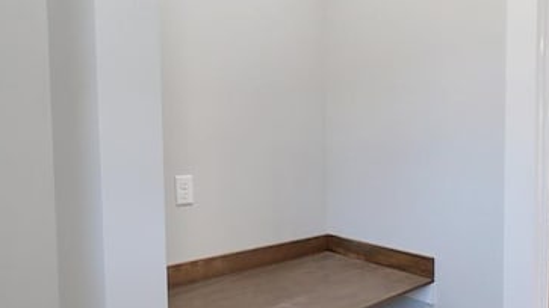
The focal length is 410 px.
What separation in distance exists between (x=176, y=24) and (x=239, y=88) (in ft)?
1.33

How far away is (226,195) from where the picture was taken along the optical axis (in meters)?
1.89

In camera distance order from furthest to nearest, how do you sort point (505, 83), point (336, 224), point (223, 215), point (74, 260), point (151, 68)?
point (336, 224)
point (223, 215)
point (505, 83)
point (74, 260)
point (151, 68)

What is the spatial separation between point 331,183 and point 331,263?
0.45 meters

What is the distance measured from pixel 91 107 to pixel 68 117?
27 centimetres

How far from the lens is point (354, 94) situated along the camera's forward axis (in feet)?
7.03

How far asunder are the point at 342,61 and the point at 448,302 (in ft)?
4.20

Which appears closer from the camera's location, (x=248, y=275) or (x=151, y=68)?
(x=151, y=68)

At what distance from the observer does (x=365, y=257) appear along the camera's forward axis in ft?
6.82

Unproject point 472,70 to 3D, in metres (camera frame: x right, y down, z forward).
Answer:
(0.78, -0.33, 1.65)

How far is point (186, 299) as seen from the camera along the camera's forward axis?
5.18 feet

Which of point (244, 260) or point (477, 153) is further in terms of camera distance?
point (244, 260)

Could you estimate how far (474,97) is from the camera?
1646 mm

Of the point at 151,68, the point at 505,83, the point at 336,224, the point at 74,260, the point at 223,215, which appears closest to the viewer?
the point at 151,68

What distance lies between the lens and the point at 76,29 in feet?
3.36

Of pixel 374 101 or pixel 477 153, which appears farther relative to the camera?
pixel 374 101

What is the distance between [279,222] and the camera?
2.10 meters

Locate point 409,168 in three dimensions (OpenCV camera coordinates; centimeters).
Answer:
(61, 7, 189)

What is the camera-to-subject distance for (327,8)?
2.30 metres

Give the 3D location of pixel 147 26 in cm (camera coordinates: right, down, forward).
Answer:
(-29, -29, 94)

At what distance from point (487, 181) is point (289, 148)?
36.9 inches

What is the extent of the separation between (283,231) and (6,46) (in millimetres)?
1441

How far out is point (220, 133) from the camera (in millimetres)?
1869
